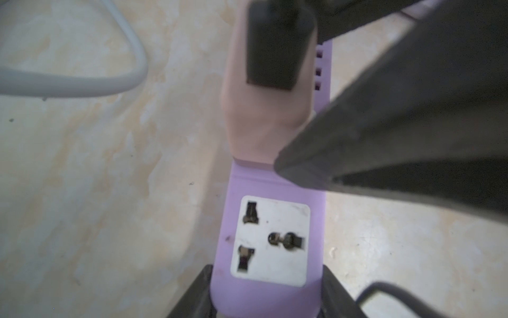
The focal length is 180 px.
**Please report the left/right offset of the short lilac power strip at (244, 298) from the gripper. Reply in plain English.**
Something like 0.2 inches left.

